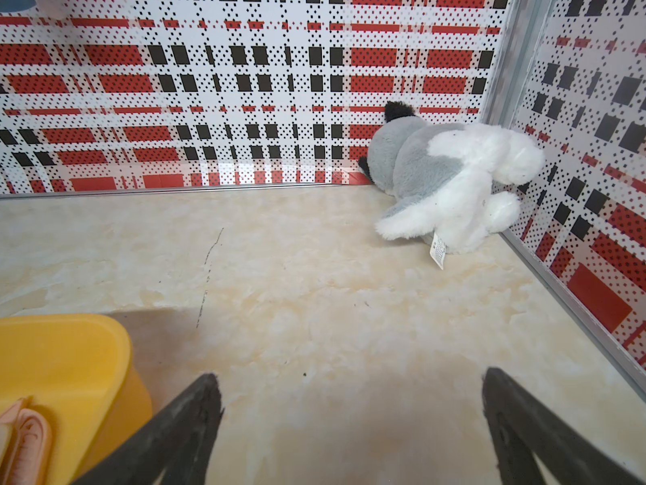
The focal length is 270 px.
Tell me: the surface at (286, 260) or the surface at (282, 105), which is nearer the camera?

the surface at (286, 260)

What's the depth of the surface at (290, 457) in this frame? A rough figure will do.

180 millimetres

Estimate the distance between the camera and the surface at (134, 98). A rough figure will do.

429 millimetres

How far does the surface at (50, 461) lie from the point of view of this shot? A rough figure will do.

193 millimetres

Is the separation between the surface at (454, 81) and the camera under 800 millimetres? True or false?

true

